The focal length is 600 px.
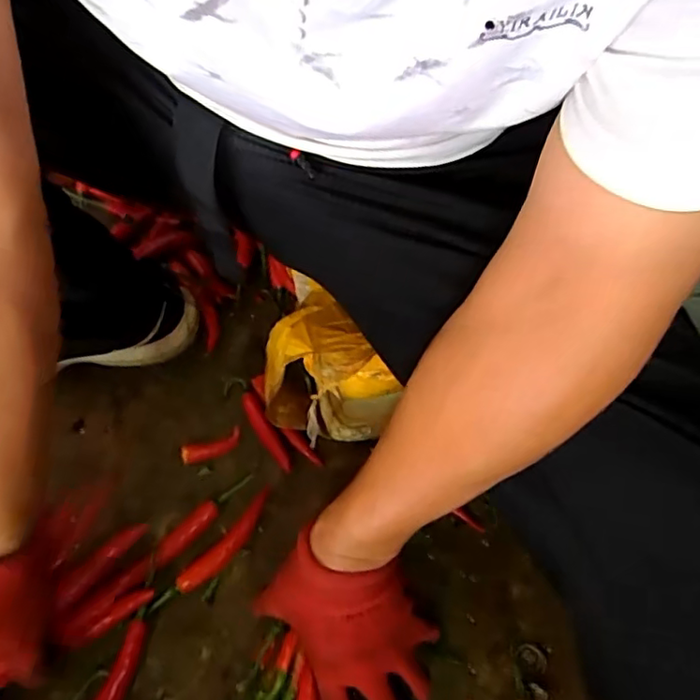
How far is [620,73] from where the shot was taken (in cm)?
21.3

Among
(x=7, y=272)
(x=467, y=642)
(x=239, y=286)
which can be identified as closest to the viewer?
(x=7, y=272)

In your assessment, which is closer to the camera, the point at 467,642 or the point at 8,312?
the point at 8,312

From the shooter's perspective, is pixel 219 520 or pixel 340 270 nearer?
pixel 340 270

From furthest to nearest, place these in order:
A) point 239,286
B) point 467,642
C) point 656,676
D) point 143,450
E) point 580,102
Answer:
point 239,286
point 143,450
point 467,642
point 656,676
point 580,102

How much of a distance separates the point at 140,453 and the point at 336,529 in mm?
250

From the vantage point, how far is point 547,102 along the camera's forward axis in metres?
0.253

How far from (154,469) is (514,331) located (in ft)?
1.303

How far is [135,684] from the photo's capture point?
0.483 meters

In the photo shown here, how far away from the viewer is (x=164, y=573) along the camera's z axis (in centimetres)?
50.9

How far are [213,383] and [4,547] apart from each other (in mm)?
262

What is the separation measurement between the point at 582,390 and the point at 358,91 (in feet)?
0.579

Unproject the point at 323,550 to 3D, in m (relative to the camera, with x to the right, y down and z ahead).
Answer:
(-0.018, 0.137, 0.419)

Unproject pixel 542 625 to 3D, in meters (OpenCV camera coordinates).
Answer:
(0.159, 0.227, 0.508)

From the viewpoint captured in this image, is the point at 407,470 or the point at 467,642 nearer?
the point at 407,470

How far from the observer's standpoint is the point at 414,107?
0.853 ft

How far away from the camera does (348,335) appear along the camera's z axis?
0.495 meters

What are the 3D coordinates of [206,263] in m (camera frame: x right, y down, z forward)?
(-0.159, -0.096, 0.664)

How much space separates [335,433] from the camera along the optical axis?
565 millimetres

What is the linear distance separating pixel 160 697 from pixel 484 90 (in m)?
0.491

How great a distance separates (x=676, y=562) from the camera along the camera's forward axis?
375mm

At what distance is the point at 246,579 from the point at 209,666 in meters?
0.069

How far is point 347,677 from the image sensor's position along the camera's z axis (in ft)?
1.367
